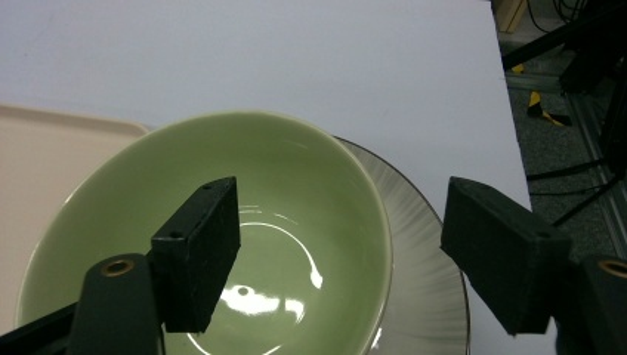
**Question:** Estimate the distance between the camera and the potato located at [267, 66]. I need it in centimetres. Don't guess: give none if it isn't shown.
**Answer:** none

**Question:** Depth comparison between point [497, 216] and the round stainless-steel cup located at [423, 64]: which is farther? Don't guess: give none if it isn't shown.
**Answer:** none

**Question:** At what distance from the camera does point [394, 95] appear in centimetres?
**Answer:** 24

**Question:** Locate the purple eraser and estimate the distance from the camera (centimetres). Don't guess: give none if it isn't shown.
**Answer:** none

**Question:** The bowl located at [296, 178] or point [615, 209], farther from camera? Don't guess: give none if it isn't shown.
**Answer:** point [615, 209]

